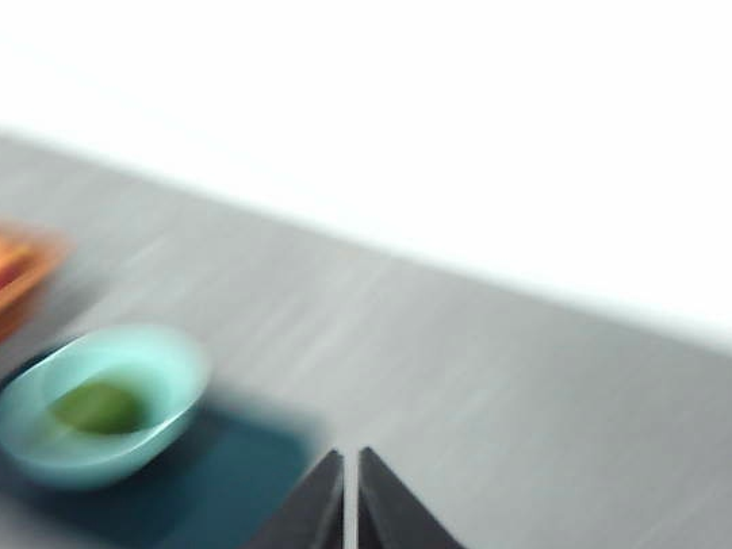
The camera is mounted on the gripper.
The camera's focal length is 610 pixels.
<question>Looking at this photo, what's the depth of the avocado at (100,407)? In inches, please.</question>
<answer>17 in</answer>
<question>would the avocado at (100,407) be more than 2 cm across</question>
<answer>yes</answer>
